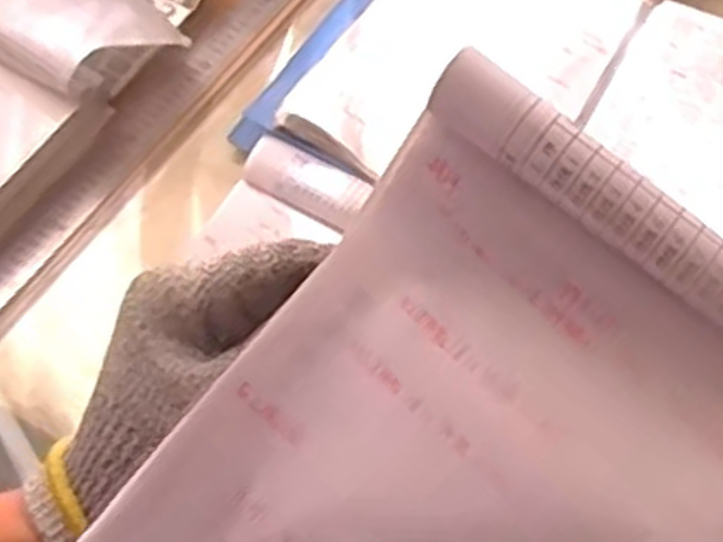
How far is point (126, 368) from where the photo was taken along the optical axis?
0.308 m

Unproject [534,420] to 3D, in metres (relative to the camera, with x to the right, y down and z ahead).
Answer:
(0.045, 0.039, 0.258)

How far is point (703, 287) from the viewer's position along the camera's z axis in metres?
0.239

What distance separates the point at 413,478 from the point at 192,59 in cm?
66.6

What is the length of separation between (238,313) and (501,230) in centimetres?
8.7

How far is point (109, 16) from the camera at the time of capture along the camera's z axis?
81.0 centimetres

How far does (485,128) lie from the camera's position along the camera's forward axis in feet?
0.821

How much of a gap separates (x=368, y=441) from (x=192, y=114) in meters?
0.607

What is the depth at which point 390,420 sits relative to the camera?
26.7 centimetres

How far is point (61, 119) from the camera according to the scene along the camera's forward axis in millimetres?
766

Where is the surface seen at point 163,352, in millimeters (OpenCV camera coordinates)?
(-58, 24, 307)

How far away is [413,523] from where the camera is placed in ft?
0.861

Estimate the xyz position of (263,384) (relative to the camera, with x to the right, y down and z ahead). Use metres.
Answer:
(-0.026, 0.031, 0.278)

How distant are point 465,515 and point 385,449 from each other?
0.027 metres

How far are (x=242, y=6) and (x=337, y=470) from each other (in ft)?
2.276

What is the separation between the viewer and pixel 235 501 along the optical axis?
27.4 cm

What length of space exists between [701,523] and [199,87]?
70.0cm

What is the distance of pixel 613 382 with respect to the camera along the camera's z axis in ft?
0.844
